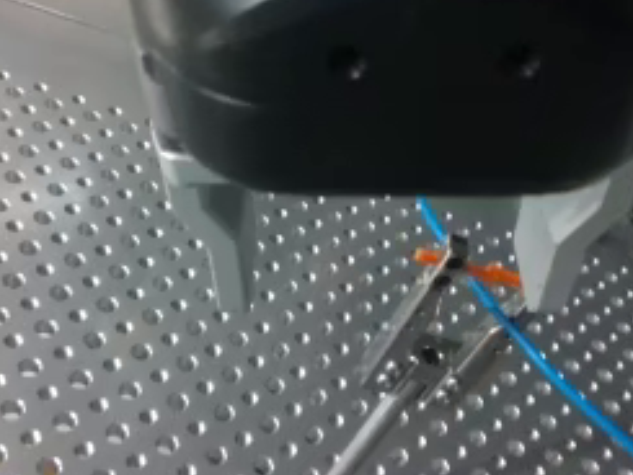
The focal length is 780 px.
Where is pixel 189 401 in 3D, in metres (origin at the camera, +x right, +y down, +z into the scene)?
(-0.053, 0.069, 0.331)

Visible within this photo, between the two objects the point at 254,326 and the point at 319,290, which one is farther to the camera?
the point at 319,290

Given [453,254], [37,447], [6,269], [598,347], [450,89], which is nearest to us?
[450,89]

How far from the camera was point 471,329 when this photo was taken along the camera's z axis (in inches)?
16.29

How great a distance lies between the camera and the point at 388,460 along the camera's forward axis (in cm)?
34.4

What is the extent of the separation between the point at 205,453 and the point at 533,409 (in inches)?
6.65

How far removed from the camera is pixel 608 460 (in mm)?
383

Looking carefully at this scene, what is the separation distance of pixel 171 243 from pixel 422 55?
1.049 ft

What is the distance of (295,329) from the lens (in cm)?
37.5

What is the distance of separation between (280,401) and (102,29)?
266mm

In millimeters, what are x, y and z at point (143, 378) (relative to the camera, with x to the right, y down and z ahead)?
(-73, 59, 331)

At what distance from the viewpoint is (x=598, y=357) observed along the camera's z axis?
0.430 m

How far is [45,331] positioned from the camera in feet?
1.110

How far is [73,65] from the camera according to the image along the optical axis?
450 mm

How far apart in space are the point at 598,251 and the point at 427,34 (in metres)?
0.453

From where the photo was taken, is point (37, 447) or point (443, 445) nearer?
point (37, 447)

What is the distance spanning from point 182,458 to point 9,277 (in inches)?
4.40

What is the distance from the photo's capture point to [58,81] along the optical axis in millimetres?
438

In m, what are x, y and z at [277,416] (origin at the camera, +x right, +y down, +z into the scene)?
(-0.017, 0.078, 0.340)

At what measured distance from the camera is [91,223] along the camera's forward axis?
0.378 metres

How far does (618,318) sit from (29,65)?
0.364 m

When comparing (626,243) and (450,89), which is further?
(626,243)

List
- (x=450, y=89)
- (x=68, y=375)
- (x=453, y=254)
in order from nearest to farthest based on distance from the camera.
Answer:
(x=450, y=89) → (x=453, y=254) → (x=68, y=375)
